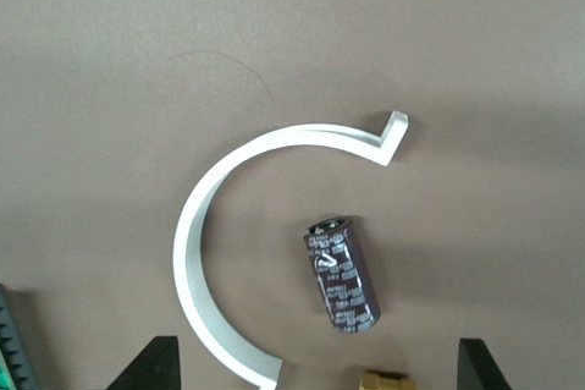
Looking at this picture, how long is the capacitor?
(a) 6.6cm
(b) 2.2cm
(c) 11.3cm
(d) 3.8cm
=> (a)
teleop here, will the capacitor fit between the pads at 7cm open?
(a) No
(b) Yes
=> (b)
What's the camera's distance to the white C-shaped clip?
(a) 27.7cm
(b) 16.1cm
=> (a)
